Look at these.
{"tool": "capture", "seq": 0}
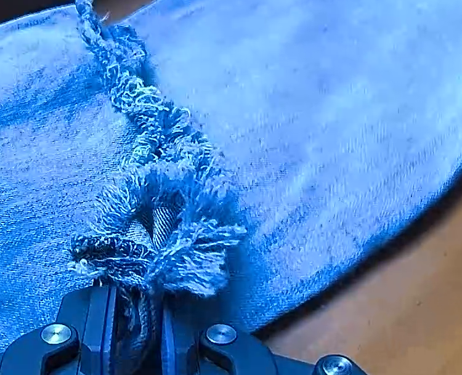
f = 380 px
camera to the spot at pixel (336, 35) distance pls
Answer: 16.7 cm
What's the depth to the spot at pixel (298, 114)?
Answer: 14.8 cm
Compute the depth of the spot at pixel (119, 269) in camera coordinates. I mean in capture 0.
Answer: 8.9 cm
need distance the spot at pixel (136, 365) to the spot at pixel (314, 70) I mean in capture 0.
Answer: 13.3 cm
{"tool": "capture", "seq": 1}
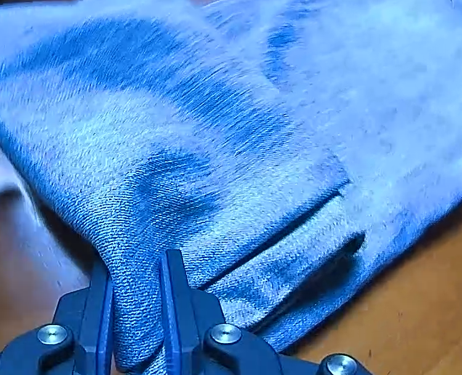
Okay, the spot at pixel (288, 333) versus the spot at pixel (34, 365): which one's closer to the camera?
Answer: the spot at pixel (34, 365)
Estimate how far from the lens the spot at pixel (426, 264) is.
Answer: 22.8 cm
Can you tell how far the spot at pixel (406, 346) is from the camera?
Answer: 20.0 cm
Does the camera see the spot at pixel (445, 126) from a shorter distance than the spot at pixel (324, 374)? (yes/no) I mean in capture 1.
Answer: no
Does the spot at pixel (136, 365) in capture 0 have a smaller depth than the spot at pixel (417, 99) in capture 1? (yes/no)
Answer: yes
